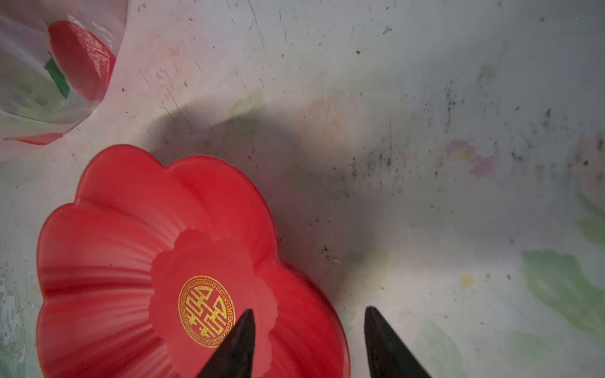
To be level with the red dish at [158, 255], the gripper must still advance 8.8cm.
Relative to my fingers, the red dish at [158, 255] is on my left.
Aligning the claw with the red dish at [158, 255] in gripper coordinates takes 13.1cm to the left and 4.2cm down.
